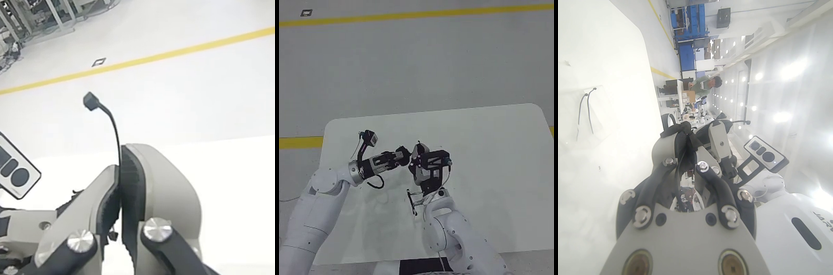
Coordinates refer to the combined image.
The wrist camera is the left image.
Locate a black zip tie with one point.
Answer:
(91,101)

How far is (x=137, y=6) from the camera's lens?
3433mm

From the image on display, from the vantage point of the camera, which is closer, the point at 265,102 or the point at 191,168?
the point at 191,168

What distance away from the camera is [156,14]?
305.4 centimetres

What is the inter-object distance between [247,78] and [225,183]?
5.041ft

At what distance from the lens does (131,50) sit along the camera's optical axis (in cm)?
262.7

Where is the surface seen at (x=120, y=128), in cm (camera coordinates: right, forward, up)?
(-11.7, 181.1, 4.6)

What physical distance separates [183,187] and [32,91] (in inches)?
111.86

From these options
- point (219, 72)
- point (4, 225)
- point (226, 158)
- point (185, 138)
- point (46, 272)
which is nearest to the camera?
point (46, 272)

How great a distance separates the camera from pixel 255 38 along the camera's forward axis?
2.104 metres

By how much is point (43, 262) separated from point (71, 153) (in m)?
1.745

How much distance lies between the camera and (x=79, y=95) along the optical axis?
7.652ft

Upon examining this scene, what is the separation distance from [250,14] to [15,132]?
2078mm

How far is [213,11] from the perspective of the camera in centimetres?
262.5

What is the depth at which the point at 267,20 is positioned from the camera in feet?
7.235

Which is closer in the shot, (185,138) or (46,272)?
(46,272)

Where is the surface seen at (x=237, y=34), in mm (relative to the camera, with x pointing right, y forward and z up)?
(719, 2200, 739)

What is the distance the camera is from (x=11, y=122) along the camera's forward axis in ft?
7.767
